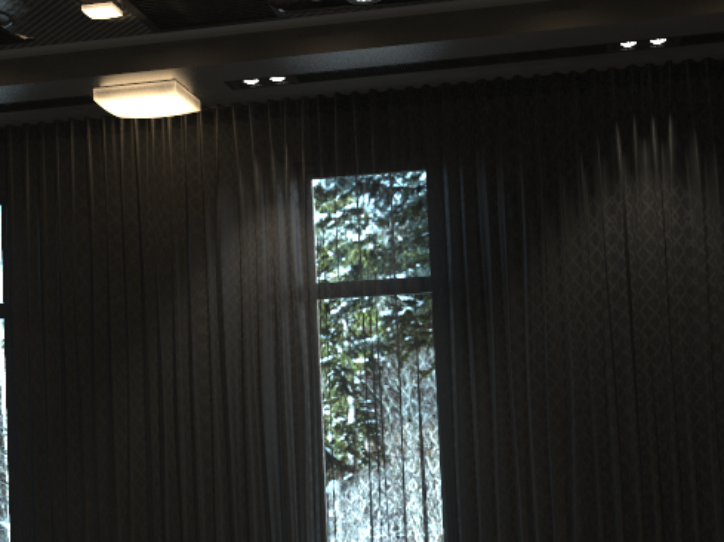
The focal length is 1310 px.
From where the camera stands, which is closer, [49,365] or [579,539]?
[579,539]

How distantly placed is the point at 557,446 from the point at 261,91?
270cm

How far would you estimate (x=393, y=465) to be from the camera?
7540 millimetres

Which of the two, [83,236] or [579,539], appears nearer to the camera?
[579,539]

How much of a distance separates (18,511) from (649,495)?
12.2ft

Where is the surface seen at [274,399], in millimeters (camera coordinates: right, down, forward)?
(-523, 767, 7820)

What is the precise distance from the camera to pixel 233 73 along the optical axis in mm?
7429

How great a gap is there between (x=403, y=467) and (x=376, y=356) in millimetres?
686

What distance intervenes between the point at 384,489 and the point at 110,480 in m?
1.65

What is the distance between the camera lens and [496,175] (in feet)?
25.3

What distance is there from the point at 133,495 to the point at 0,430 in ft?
3.14

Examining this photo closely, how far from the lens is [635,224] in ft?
24.6

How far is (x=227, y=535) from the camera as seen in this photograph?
7.76m

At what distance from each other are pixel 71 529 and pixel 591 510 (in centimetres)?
310

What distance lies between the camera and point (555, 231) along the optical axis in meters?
7.64

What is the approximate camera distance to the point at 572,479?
739 cm

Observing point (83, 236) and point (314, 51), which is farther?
point (83, 236)

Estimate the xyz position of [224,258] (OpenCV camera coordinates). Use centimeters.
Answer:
(-83, -8, 784)

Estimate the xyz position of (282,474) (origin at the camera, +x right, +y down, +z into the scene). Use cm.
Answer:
(-47, 119, 764)

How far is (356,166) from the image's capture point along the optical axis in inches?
306

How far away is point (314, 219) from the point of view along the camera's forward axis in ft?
25.7
